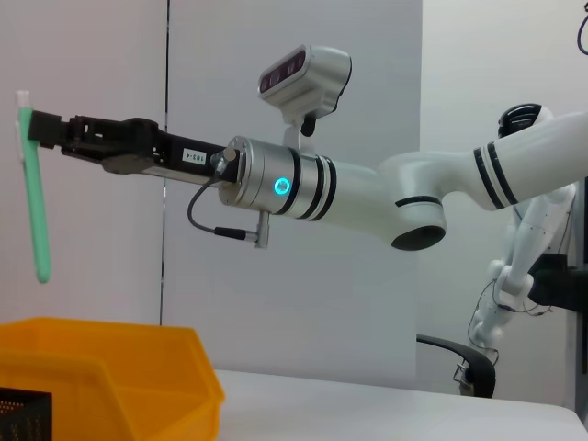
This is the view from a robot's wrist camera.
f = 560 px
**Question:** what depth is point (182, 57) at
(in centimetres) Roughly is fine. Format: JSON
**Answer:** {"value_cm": 91}

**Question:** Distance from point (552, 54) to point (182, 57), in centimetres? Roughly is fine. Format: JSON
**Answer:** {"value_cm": 194}

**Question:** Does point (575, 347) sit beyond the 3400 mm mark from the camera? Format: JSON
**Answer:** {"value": false}

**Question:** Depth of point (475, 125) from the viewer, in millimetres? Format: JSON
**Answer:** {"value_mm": 2406}

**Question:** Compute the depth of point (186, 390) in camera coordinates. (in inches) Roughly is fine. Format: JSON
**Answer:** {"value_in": 21}

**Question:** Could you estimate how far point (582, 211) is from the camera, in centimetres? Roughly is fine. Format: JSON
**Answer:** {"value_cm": 189}

